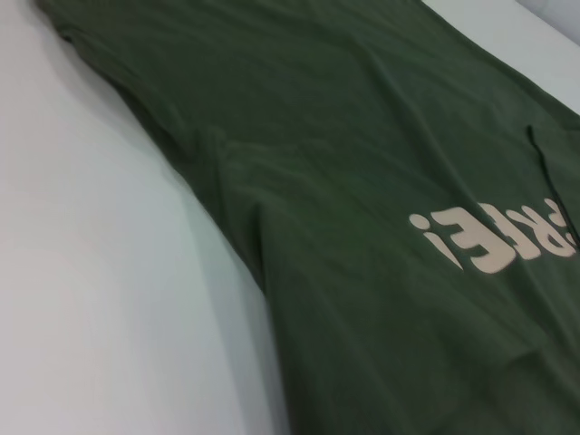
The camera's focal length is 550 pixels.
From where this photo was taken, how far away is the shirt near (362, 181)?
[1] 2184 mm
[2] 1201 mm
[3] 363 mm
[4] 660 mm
[3] 363 mm
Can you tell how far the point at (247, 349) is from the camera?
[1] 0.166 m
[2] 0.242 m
[2] 0.242 m
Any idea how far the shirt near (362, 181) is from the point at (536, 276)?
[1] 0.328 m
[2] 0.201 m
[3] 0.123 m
[3] 0.123 m
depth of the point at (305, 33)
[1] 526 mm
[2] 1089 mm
[1] 526 mm
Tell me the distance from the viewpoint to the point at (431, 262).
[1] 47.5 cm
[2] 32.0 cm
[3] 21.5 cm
[2] 32.0 cm
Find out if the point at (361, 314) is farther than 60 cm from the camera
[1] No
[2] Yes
[1] No
